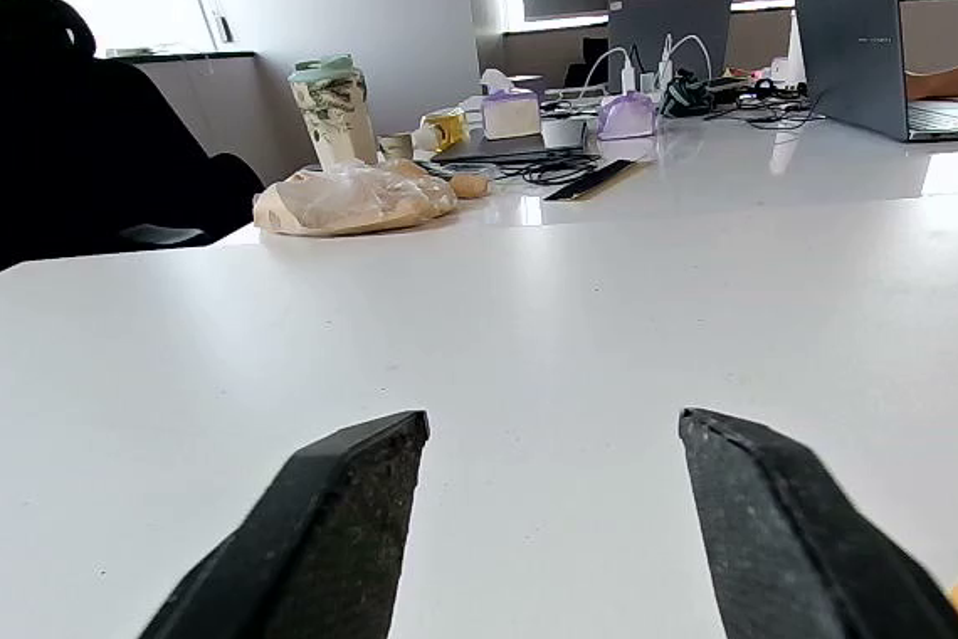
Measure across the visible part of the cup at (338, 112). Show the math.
Physical size ≈ 7.9 cm
Edges: (305, 119), (367, 107)
Apparent size = √((367 − 305)² + (119 − 107)²) = 63 px
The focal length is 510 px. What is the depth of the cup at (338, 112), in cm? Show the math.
Depth = focal length × physical size / apparent size = 510 × 7.9 / 63 = 64.0 cm
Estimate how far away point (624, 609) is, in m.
0.17
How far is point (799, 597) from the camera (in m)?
0.06
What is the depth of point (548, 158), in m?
0.80
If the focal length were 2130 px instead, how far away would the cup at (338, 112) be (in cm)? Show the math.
Depth = focal length × physical size / apparent size = 2130 × 7.9 / 63 = 267.1 cm
